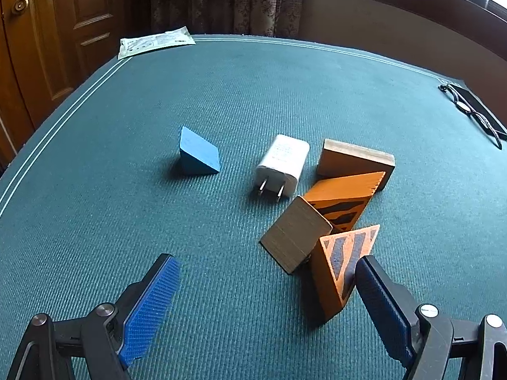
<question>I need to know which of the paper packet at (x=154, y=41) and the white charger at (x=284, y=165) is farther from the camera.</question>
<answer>the paper packet</answer>
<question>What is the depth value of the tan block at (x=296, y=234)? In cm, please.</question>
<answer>about 14.7 centimetres</answer>
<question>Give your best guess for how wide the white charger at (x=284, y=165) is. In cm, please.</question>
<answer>about 2.9 centimetres</answer>
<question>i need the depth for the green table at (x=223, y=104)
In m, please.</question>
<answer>about 0.265 metres</answer>
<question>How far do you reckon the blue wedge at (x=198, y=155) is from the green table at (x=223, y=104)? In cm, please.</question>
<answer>about 10.3 centimetres</answer>
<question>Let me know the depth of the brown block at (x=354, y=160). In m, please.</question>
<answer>about 0.185 metres</answer>
